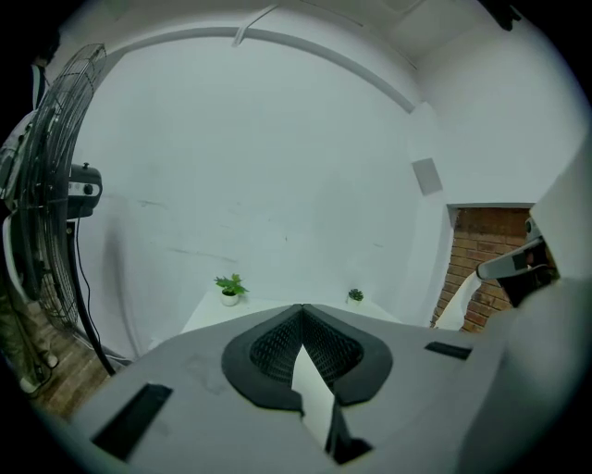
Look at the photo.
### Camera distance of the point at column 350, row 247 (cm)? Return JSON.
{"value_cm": 58.8}

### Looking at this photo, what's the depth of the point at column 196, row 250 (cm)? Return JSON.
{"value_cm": 42.2}

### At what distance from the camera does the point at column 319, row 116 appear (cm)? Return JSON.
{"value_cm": 48.7}

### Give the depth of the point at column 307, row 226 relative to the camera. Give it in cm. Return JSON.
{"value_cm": 52.5}

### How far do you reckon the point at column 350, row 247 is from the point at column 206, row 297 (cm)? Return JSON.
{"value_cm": 59.3}

